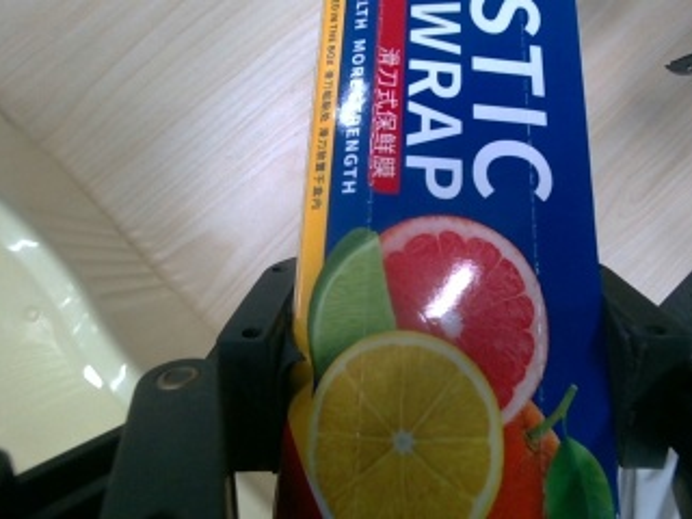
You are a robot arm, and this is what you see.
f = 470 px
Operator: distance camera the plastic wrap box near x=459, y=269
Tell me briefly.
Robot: The z-distance from the camera to the plastic wrap box near x=459, y=269 is 83 mm.
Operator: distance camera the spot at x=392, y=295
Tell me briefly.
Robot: The z-distance from the camera to the spot at x=392, y=295 is 82 mm.
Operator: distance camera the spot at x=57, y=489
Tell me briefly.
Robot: The z-distance from the camera to the spot at x=57, y=489 is 68 mm.
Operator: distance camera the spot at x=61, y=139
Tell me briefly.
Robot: The z-distance from the camera to the spot at x=61, y=139 is 295 mm.
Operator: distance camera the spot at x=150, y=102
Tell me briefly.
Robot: The z-distance from the camera to the spot at x=150, y=102 is 298 mm.
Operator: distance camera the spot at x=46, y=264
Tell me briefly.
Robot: The z-distance from the camera to the spot at x=46, y=264 is 164 mm.
